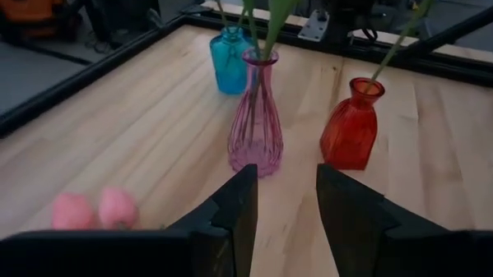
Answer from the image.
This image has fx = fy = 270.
left/right shift for the red vase @ (348, 122)	right: 8.3cm
the red vase @ (348, 122) approach depth from the gripper tips	18.9cm
